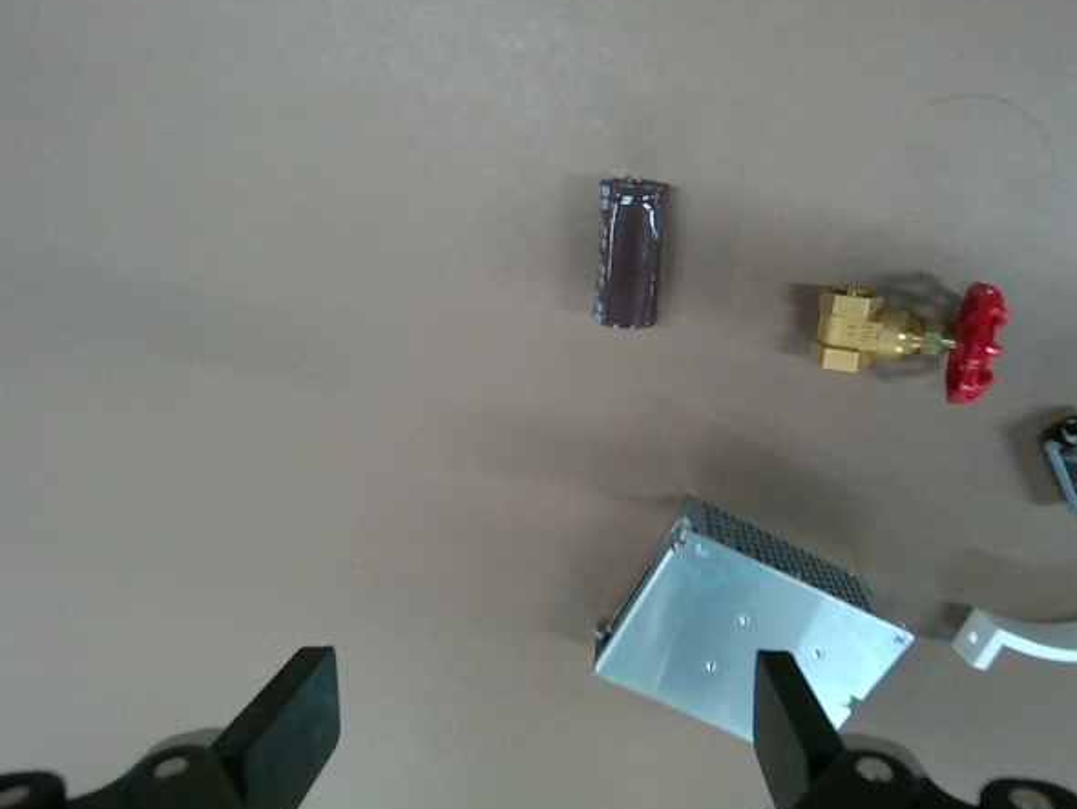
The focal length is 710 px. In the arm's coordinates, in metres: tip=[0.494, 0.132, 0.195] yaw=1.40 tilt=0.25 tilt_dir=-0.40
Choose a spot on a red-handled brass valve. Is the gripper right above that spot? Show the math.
Red-handled brass valve: at (908, 336)
Spot straight below the gripper: (590, 414)
Gap right in the image: about 0.139 m
Gap up in the image: about 0.044 m
Image right, in the arm's axes = (cos(yaw), sin(yaw)) = (cos(1.40), sin(1.40)) = (0.170, 0.985)
Image up, in the arm's axes = (-sin(yaw), cos(yaw)) = (-0.985, 0.170)
Move = gap right * image right + gap up * image up = 0.139 * (0.170, 0.985) + 0.044 * (-0.985, 0.170) = (-0.020, 0.144) m
Target = tip + move = (0.494, 0.132) + (-0.020, 0.144) = (0.474, 0.276) m
Length of the move = sqrt((-0.020)^2 + 0.144^2) = 0.145 m
Lined up (within 0.02 m)? 0.145 >= 0.02, so no
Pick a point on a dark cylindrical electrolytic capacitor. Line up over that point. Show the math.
Dark cylindrical electrolytic capacitor: at (632, 251)
Spot straight below the gripper: (590, 414)
Gap right in the image: about 0.021 m
Gap up in the image: about 0.082 m
Image right, in the arm's axes = (cos(yaw), sin(yaw)) = (cos(1.40), sin(1.40)) = (0.170, 0.985)
Image up, in the arm's axes = (-sin(yaw), cos(yaw)) = (-0.985, 0.170)
Move = gap right * image right + gap up * image up = 0.021 * (0.170, 0.985) + 0.082 * (-0.985, 0.170) = (-0.077, 0.035) m
Target = tip + move = (0.494, 0.132) + (-0.077, 0.035) = (0.417, 0.167) m
Length of the move = sqrt((-0.077)^2 + 0.035^2) = 0.085 m
Lined up before moving (within 0.02 m)? 0.085 >= 0.02, so no
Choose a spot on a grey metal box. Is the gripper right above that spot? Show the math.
Grey metal box: at (754, 616)
Spot straight below the gripper: (590, 414)
Gap right in the image: about 0.081 m
Gap up in the image: about -0.094 m
Image right, in the arm's axes = (cos(yaw), sin(yaw)) = (cos(1.40), sin(1.40)) = (0.170, 0.985)
Image up, in the arm's axes = (-sin(yaw), cos(yaw)) = (-0.985, 0.170)
Move = gap right * image right + gap up * image up = 0.081 * (0.170, 0.985) + (-0.094) * (-0.985, 0.170) = (0.106, 0.064) m
Target = tip + move = (0.494, 0.132) + (0.106, 0.064) = (0.600, 0.196) m
Length of the move = sqrt(0.106^2 + 0.064^2) = 0.124 m
Lined up (within 0.02 m)? 0.124 >= 0.02, so no
